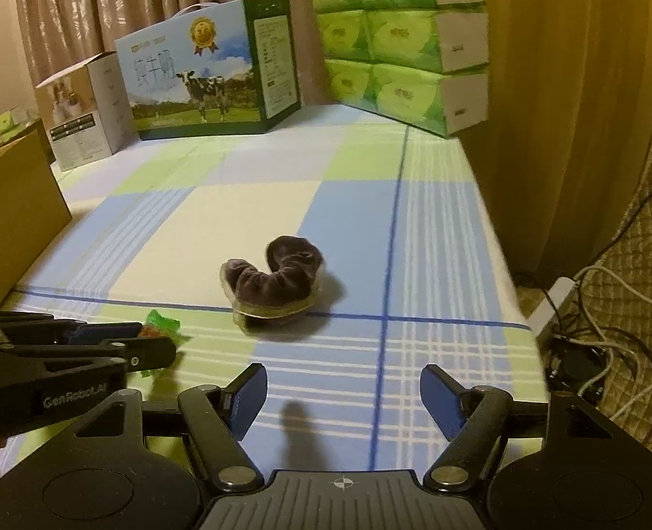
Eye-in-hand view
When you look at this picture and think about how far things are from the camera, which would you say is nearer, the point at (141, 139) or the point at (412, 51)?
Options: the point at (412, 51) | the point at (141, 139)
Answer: the point at (412, 51)
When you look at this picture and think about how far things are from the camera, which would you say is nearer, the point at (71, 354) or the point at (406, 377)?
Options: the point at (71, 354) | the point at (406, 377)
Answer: the point at (71, 354)
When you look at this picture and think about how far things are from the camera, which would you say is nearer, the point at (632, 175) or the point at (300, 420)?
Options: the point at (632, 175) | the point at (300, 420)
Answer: the point at (300, 420)
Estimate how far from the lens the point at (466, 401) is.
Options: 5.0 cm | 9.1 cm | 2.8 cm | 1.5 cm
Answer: 9.1 cm
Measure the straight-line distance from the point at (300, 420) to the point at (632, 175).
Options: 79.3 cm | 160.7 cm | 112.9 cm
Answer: 79.3 cm
